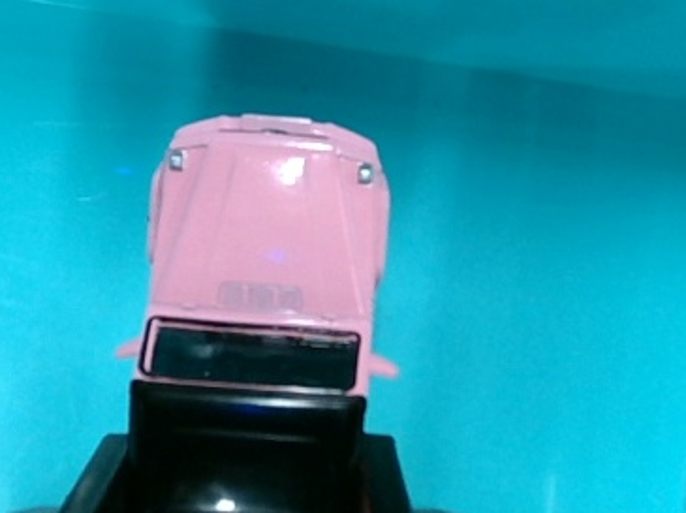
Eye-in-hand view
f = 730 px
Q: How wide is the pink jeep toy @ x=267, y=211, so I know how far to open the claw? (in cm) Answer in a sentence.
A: Measured across, the pink jeep toy @ x=267, y=211 comes to 4.9 centimetres.
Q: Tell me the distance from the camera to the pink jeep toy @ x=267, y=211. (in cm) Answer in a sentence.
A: The pink jeep toy @ x=267, y=211 lies at roughly 15.2 centimetres from the camera.
